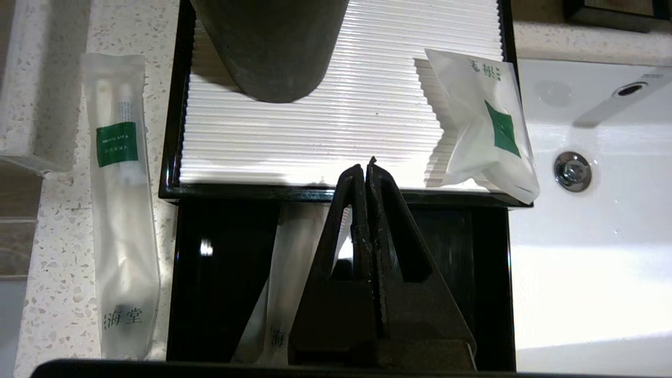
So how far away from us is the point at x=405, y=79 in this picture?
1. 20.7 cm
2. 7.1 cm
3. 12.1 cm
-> 1
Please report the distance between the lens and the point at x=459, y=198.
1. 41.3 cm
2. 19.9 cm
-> 2
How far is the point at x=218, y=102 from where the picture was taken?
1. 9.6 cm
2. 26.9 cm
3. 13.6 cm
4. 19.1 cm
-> 4
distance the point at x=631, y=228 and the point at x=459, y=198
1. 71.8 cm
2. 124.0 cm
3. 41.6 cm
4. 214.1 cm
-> 3
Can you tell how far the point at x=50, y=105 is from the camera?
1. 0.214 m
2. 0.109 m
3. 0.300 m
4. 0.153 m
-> 1
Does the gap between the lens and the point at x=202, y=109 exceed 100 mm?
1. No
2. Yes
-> 2
